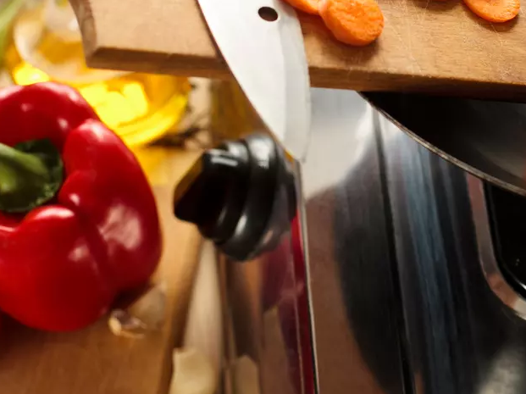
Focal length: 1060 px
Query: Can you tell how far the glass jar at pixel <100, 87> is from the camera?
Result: approx. 57.9 cm
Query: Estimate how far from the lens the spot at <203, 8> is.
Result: approx. 40.8 cm
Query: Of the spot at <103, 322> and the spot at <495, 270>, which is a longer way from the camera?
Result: the spot at <103, 322>
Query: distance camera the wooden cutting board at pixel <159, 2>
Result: approx. 40.8 cm
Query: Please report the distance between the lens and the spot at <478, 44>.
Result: approx. 44.4 cm
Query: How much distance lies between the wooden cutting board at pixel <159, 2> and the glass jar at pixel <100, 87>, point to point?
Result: approx. 18.2 cm
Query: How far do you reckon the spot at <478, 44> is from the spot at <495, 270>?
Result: approx. 10.1 cm
